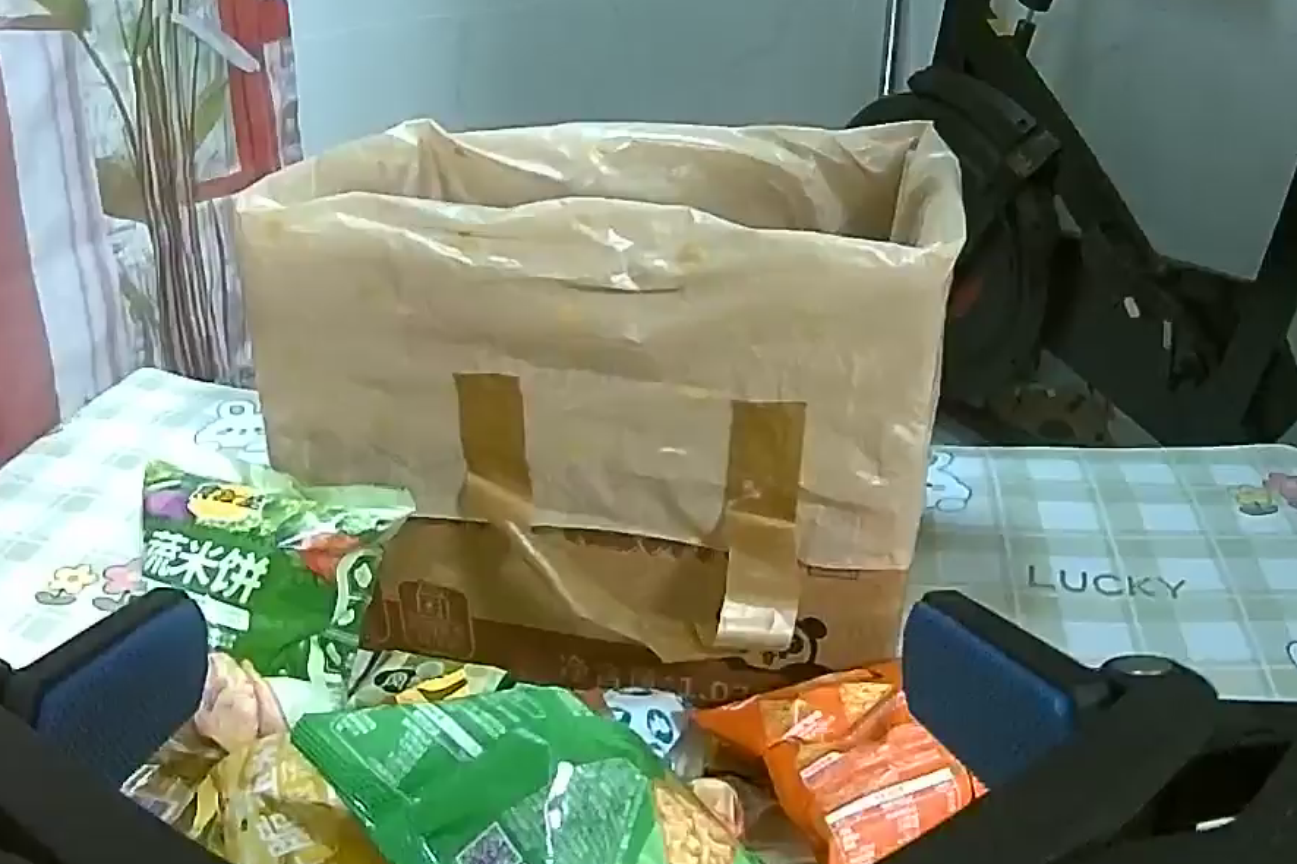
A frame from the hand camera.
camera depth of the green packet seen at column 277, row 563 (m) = 0.432
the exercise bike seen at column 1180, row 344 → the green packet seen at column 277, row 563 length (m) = 1.168
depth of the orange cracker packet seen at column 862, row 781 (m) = 0.347
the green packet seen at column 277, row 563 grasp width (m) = 0.103
